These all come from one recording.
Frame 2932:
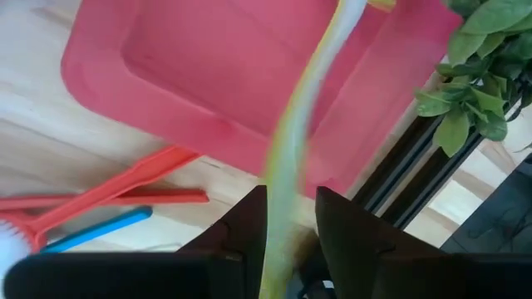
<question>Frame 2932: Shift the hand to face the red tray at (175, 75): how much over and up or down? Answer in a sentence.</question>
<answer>In the wrist camera view, aligning the jaws with the red tray at (175, 75) takes a move of 0.076 m left and 0.038 m up.</answer>
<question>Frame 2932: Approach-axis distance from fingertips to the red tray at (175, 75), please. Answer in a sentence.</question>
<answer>Along where the gripper points, the separation between its tips and the red tray at (175, 75) is 0.107 m.</answer>
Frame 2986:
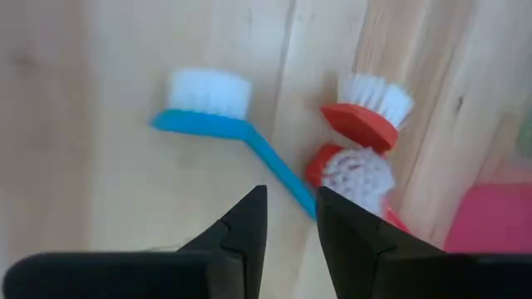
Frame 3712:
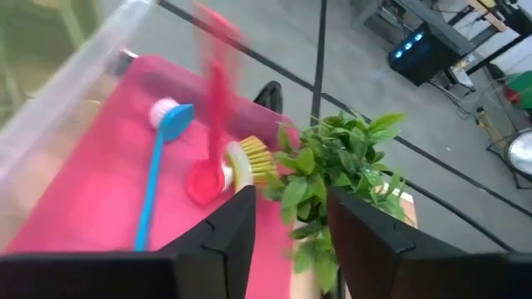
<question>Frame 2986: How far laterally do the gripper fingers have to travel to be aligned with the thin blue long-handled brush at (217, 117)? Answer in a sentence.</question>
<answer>In the left-right direction, the thin blue long-handled brush at (217, 117) is displaced from the claw by 0.037 m left.</answer>
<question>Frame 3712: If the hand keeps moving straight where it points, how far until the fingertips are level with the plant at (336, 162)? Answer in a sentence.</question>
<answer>Depth-wise, along the approach, the plant at (336, 162) lies in front of the fingers by 0.122 m.</answer>
